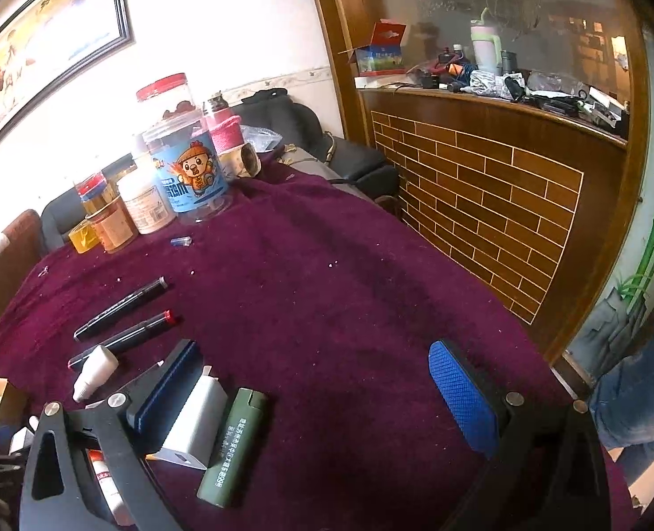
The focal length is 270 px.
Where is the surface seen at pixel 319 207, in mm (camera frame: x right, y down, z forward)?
(-8, -63, 292)

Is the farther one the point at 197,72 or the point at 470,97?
the point at 197,72

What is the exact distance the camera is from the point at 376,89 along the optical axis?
0.939 meters

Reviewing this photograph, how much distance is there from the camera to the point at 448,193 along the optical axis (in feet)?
2.714

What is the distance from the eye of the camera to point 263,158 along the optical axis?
50.9cm

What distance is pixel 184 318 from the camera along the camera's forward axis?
22.5cm

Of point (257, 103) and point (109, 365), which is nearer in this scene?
point (109, 365)

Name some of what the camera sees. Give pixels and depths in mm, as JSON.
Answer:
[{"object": "white charger", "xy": [196, 419], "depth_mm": 120}, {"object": "wooden counter", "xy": [484, 193], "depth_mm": 677}, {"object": "green lighter", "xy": [234, 446], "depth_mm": 122}]

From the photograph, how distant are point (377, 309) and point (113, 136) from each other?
1.776 m

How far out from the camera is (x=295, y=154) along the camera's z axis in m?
0.541

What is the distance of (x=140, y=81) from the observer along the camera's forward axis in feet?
3.358

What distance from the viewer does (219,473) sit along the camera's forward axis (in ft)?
0.354

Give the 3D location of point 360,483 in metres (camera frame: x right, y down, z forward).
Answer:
(0.019, 0.113, 0.108)

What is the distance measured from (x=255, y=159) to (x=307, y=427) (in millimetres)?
455

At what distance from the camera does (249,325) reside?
8.22 inches

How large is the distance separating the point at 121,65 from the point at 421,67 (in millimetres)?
1602

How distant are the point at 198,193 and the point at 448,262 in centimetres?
33.0

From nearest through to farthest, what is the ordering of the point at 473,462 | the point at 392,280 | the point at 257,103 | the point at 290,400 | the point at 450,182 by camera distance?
the point at 473,462
the point at 290,400
the point at 392,280
the point at 450,182
the point at 257,103
